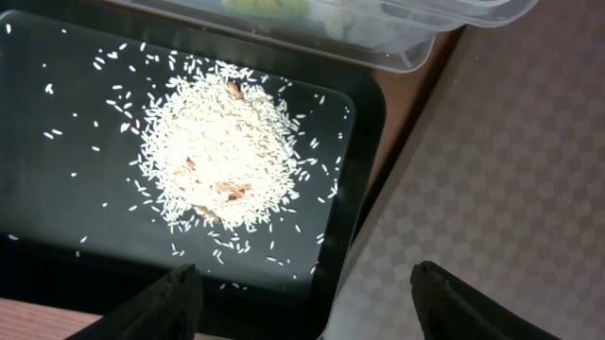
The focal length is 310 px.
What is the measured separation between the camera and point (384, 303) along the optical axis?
0.25m

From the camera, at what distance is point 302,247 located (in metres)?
0.23

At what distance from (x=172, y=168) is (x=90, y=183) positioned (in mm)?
62

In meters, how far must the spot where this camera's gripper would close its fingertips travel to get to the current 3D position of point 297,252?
0.14

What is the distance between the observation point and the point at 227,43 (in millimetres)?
206

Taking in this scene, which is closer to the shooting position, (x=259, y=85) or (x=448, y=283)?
(x=448, y=283)

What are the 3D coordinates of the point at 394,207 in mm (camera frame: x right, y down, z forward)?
(68, 28, 233)

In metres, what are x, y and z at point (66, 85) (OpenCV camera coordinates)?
(-0.164, -0.059, 0.209)

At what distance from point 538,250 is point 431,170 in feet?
0.38

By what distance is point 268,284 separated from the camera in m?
0.24

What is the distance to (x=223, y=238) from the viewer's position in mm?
231

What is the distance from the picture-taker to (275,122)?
0.714 ft

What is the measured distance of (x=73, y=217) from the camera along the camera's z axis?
224 millimetres

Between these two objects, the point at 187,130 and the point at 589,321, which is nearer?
the point at 187,130

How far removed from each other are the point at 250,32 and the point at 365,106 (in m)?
0.09

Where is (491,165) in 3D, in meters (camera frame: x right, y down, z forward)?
(0.141, -0.004, 0.232)

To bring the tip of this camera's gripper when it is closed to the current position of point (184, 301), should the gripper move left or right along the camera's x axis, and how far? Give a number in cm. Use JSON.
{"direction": "left", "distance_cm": 3.5}

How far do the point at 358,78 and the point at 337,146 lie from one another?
49mm

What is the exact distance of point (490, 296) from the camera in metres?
0.25

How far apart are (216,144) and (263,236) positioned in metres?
0.08

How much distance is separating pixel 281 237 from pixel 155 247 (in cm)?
9.5

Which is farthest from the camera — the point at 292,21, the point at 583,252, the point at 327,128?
the point at 583,252

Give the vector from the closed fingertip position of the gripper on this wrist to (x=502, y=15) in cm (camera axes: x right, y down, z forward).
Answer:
(7.7, -9.4, 2.2)

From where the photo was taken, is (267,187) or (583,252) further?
(583,252)

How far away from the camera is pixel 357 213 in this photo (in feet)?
0.71

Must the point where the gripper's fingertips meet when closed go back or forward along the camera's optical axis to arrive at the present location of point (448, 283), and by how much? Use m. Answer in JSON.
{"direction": "back", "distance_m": 0.018}

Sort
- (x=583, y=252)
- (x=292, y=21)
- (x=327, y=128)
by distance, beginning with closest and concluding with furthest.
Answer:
(x=292, y=21), (x=327, y=128), (x=583, y=252)
